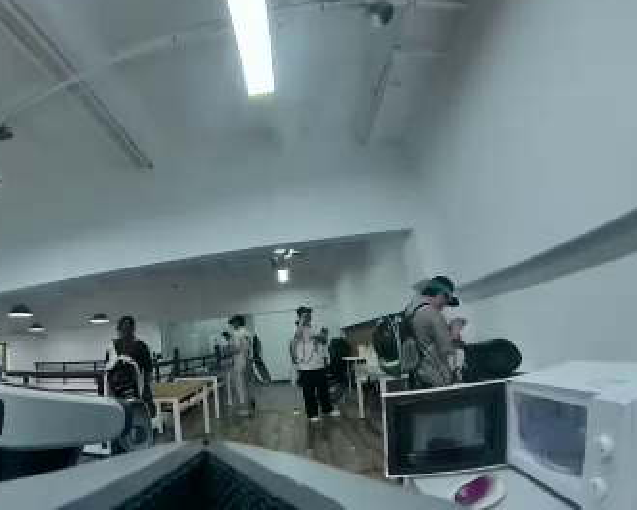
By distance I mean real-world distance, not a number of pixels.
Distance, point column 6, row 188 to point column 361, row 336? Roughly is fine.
5.6 meters.
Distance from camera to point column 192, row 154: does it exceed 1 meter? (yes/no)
Yes.
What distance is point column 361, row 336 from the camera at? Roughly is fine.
4.5 meters.
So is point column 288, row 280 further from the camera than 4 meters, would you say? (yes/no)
Yes.
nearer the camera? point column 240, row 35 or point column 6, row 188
Point column 240, row 35.
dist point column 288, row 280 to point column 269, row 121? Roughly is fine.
2.6 meters.
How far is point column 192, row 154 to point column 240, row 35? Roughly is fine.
2.0 meters.
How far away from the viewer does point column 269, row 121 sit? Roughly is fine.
3.0 meters.
